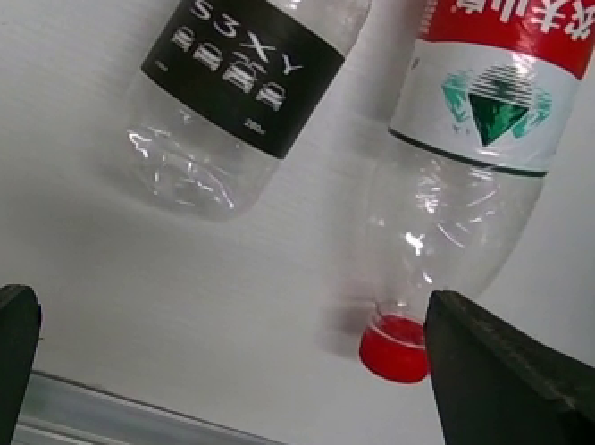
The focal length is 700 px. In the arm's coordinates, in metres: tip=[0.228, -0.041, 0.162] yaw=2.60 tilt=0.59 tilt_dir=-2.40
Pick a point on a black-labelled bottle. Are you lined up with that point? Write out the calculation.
Black-labelled bottle: pixel (258, 58)
Going straight down, the gripper lands at: (185, 181)
Offset right in the picture: about 0.023 m
Offset up in the picture: about 0.043 m
Picture right, in the arm's axes = (cos(yaw), sin(yaw)) = (cos(2.60), sin(2.60)) = (-0.857, 0.516)
Picture up, in the arm's axes = (-sin(yaw), cos(yaw)) = (-0.516, -0.857)
Move = offset right * picture right + offset up * picture up = 0.023 * (-0.857, 0.516) + 0.043 * (-0.516, -0.857) = (-0.042, -0.025) m
New position = tip + move = (0.228, -0.041) + (-0.042, -0.025) = (0.186, -0.066) m
Length of the move = sqrt((-0.042)^2 + (-0.025)^2) = 0.049 m
Lined up (within 0.02 m)? 0.049 >= 0.02, so no
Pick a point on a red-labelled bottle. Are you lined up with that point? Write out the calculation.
Red-labelled bottle: pixel (508, 40)
Going straight down, the gripper lands at: (185, 181)
Offset right in the picture: about 0.109 m
Offset up in the picture: about 0.048 m
Picture right, in the arm's axes = (cos(yaw), sin(yaw)) = (cos(2.60), sin(2.60)) = (-0.857, 0.516)
Picture up, in the arm's axes = (-sin(yaw), cos(yaw)) = (-0.516, -0.857)
Move = offset right * picture right + offset up * picture up = 0.109 * (-0.857, 0.516) + 0.048 * (-0.516, -0.857) = (-0.118, 0.015) m
New position = tip + move = (0.228, -0.041) + (-0.118, 0.015) = (0.110, -0.026) m
Length of the move = sqrt((-0.118)^2 + 0.015^2) = 0.119 m
Lined up (within 0.02 m)? 0.119 >= 0.02, so no
